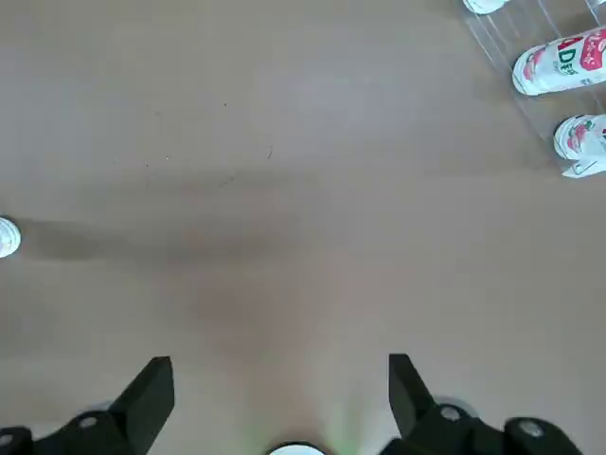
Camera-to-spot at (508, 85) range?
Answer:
0.542 meters
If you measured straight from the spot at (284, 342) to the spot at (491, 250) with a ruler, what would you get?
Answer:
0.387 meters
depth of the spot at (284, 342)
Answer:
0.649 meters
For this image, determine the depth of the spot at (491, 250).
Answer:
0.608 meters
